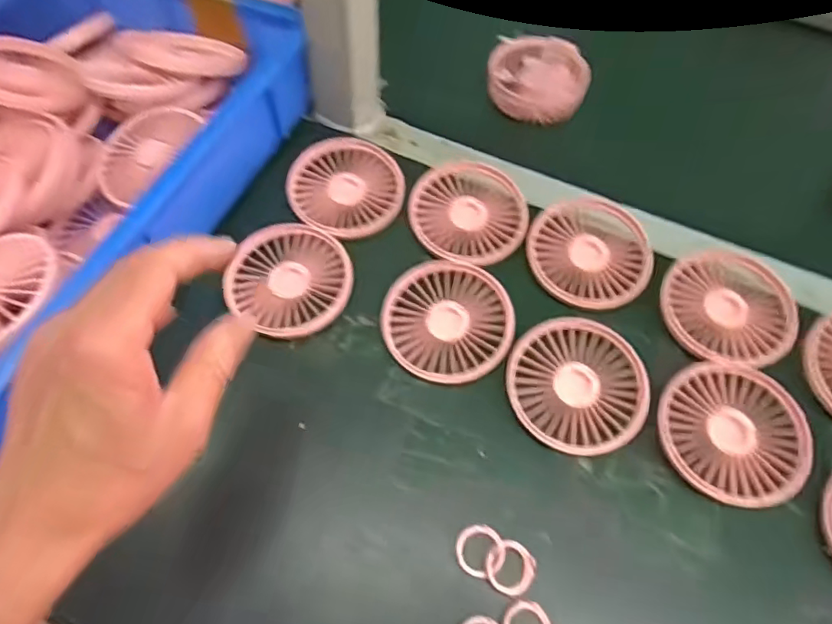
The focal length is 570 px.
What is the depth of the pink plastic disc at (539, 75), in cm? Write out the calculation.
Edge pixels: (487, 80), (591, 80)
Real size ≈ 9.9 cm
Size in the image = 591 − 487 = 104 px
Distance = focal length × real size ÷ size in the image = 570 × 9.9 ÷ 104 = 54.3 cm
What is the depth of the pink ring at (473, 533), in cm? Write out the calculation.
Edge pixels: (486, 525), (466, 573)
Real size ≈ 3.0 cm
Size in the image = √((486 − 466)² + (573 − 525)²) = 52 px
Distance = focal length × real size ÷ size in the image = 570 × 3.0 ÷ 52 = 32.9 cm
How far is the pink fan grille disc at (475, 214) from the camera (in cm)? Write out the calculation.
Edge pixels: (407, 214), (529, 214)
Real size ≈ 9.4 cm
Size in the image = 529 − 407 = 122 px
Distance = focal length × real size ÷ size in the image = 570 × 9.4 ÷ 122 = 43.9 cm
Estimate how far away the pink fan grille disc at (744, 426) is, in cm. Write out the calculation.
Edge pixels: (658, 435), (811, 435)
Real size ≈ 9.7 cm
Size in the image = 811 − 658 = 153 px
Distance = focal length × real size ÷ size in the image = 570 × 9.7 ÷ 153 = 36.1 cm
